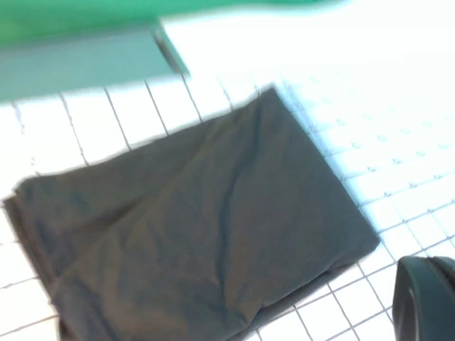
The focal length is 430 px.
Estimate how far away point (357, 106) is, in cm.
63.7
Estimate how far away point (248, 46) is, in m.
0.639
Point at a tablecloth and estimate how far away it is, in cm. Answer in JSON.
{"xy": [437, 166], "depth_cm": 61.6}
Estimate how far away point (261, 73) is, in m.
0.615
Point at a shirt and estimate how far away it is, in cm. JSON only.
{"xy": [190, 223], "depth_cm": 42.2}
